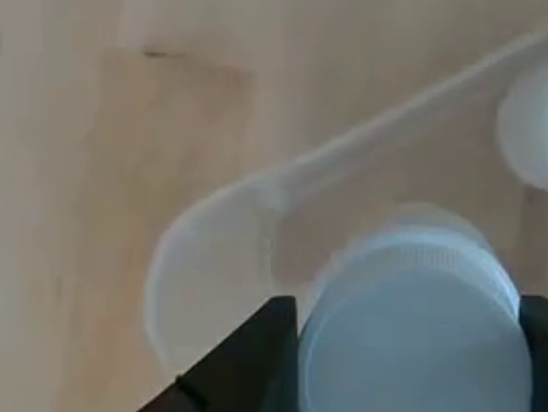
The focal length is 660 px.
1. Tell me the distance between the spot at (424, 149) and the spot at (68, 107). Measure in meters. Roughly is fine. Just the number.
0.11
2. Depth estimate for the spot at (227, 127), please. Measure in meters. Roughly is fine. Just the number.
0.21
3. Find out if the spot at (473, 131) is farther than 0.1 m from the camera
yes
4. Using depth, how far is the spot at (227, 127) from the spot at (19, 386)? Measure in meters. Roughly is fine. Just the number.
0.11
